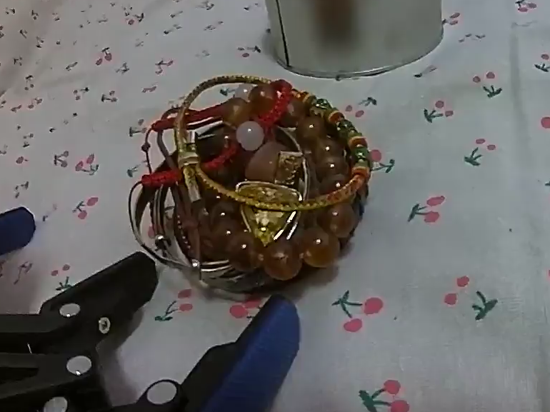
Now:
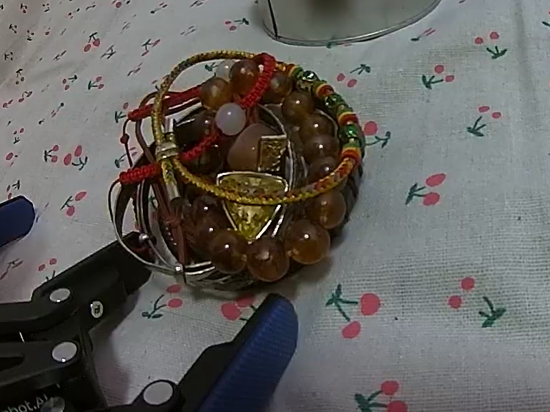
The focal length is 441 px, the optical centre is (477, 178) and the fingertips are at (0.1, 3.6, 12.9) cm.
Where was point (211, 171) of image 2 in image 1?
[229, 181]
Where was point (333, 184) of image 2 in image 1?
[344, 197]
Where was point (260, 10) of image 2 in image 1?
[272, 39]
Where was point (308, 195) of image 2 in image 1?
[322, 204]
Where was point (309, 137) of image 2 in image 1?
[321, 158]
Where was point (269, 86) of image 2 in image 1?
[286, 109]
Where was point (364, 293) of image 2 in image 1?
[369, 297]
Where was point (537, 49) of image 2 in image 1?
[529, 90]
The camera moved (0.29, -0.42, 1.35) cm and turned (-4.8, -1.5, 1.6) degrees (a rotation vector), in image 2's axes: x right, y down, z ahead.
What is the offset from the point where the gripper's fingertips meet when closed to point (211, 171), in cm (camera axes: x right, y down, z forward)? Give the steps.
Same point in image 1: (229, 181)
Lens distortion: too large to triangulate
Depth by eye ≈ 12.0 cm
Right of the camera ≈ -8.3 cm
Down from the camera ≈ -0.2 cm
Offset = (right, down, depth) - fingertips = (-8.3, -0.2, 12.0) - (0.1, 3.6, 12.9) = (-8.4, -3.8, -0.9) cm
Would closing now pinch that exact spot? no
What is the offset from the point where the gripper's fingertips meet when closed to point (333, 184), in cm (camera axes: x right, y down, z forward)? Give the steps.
Same point in image 1: (344, 197)
Lens distortion: small
Without the rotation = (344, 197) rotated by (4.8, 1.5, -1.6) degrees = (357, 164)
Parallax in x = 357 - 333 = 24 px
Pixels from centre = 357 - 477 = -120 px
Depth = (focal length · move right - pixels from centre · move ahead) / parallax = (441 · 0.29 - (-120) · 1.35) / 24 = (127.89 - (-162)) / 24 = 289.89 / 24 = 12.1 cm
Right of the camera ≈ -4.1 cm
Down from the camera ≈ 0.2 cm
Offset = (right, down, depth) - fingertips = (-4.1, 0.2, 12.1) - (0.1, 3.6, 12.9) = (-4.2, -3.4, -0.8) cm
Would closing now pinch that exact spot? no
